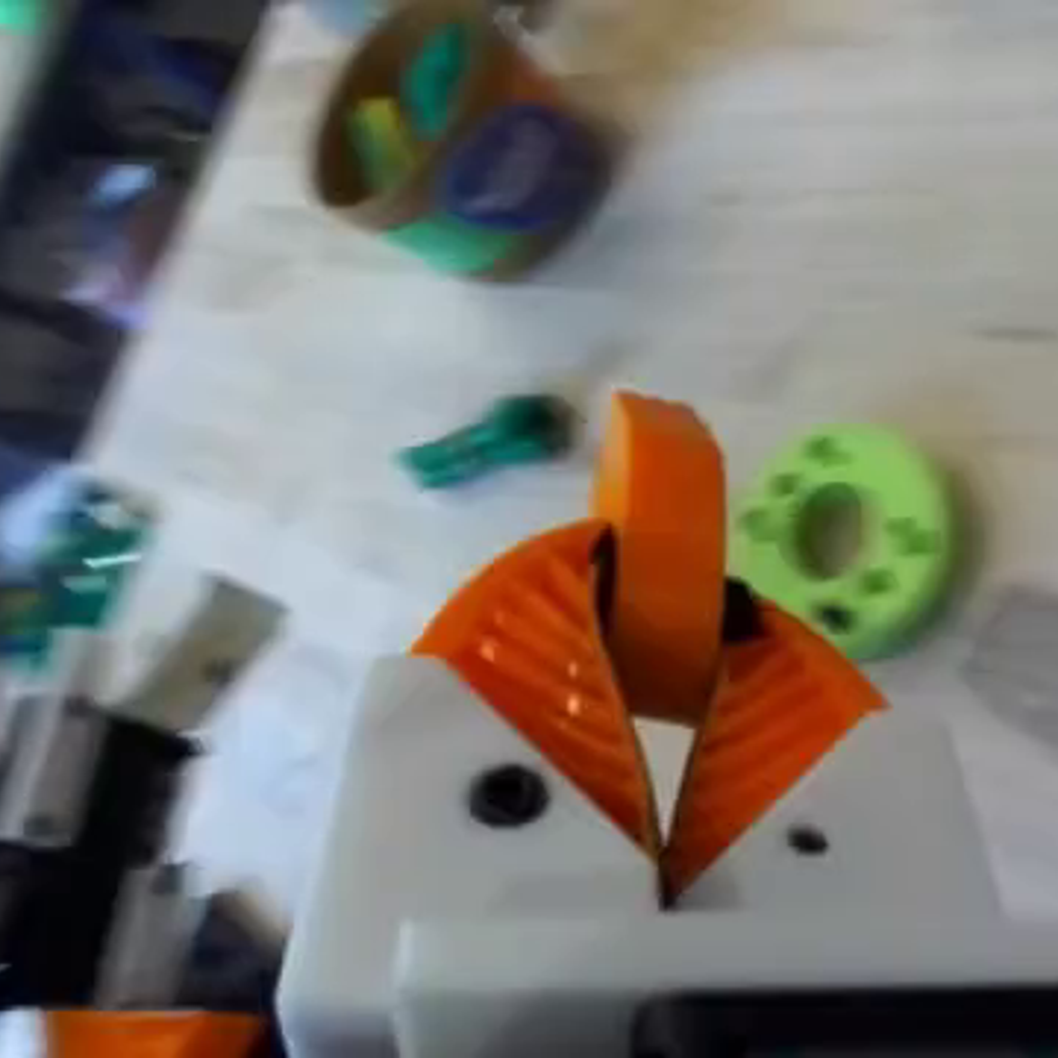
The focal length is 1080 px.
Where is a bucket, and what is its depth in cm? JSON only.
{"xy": [495, 192], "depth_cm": 54.1}
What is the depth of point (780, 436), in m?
0.443
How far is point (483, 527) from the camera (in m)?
0.543
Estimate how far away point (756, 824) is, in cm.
15.1
